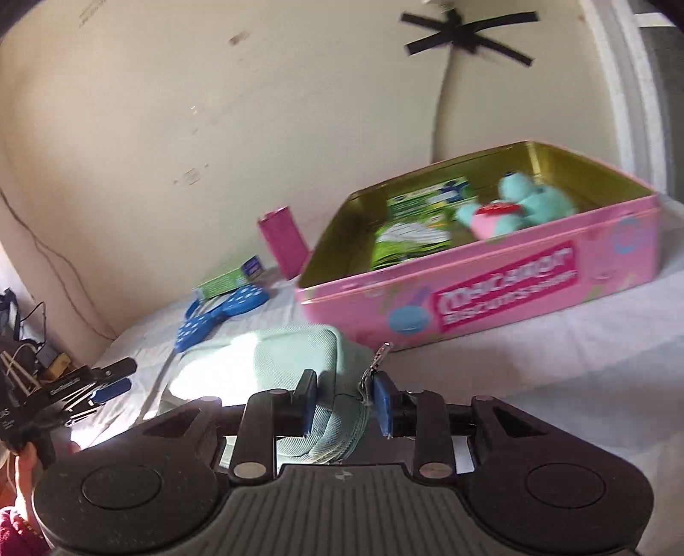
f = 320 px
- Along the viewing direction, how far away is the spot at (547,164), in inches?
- About 13.6 inches.
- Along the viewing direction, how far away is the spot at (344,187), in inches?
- About 19.1 inches.
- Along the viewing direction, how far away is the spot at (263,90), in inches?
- About 15.7 inches.
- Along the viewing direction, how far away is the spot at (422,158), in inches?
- About 17.5 inches.
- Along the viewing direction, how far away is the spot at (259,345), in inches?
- About 6.9 inches.
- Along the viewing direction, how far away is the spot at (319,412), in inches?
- About 5.0 inches.
